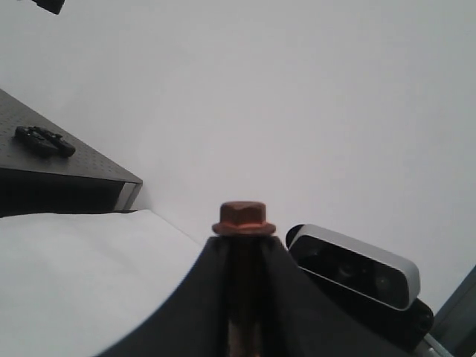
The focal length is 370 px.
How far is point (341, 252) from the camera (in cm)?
21.6
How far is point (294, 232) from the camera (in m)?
0.232
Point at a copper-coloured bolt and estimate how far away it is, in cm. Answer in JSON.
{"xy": [242, 217], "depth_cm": 10.9}
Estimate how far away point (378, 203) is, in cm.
70.9
